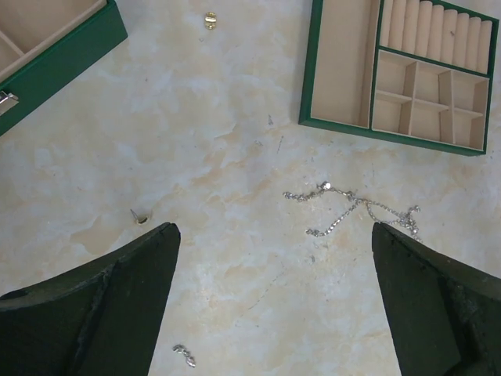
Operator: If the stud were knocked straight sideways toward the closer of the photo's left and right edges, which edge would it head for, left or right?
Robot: left
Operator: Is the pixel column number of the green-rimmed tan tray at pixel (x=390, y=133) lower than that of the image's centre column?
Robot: no
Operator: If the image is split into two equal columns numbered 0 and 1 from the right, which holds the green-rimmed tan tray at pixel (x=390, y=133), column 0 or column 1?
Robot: column 0
